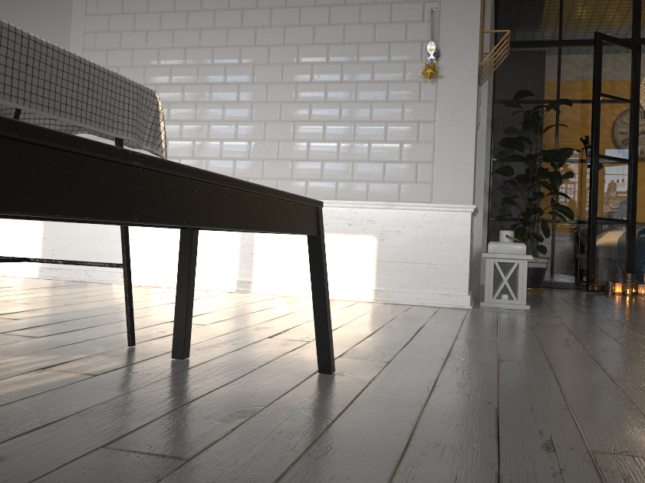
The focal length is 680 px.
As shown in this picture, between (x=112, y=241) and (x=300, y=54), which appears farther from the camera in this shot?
(x=112, y=241)

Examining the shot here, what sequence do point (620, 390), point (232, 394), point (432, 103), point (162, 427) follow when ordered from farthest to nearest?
point (432, 103), point (620, 390), point (232, 394), point (162, 427)

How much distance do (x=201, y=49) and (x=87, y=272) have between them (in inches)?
65.1

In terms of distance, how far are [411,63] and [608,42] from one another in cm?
298

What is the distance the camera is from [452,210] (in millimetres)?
3928

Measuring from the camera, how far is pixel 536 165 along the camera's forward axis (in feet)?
19.5

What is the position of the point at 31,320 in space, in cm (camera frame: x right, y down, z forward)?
(-108, 29, 254)

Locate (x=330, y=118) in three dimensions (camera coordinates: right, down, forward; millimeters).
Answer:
(51, -750, 4104)

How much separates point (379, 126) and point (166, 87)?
4.70ft

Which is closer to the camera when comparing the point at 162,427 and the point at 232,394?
the point at 162,427

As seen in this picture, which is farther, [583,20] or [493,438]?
[583,20]

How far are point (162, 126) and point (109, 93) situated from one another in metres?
0.25

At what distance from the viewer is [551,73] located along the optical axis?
646cm

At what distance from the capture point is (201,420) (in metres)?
1.31

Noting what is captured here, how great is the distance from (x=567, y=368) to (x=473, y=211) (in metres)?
1.89

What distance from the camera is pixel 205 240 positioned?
4327 mm

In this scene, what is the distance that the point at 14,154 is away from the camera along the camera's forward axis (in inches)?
25.5

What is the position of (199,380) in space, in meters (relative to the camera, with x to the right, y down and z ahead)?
(-0.30, 0.34, 1.66)

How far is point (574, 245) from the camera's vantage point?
640 cm

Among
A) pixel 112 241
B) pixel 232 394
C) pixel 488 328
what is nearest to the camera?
pixel 232 394

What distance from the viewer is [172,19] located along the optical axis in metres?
4.37

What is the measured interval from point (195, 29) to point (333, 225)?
1.57 metres

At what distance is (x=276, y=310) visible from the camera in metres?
3.31
